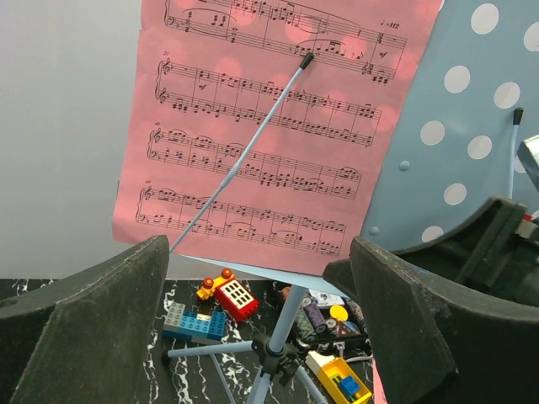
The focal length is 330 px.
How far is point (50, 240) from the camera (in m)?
0.725
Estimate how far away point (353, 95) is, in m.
0.256
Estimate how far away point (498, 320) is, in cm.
5.9
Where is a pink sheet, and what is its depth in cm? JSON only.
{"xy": [217, 59], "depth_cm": 24.8}
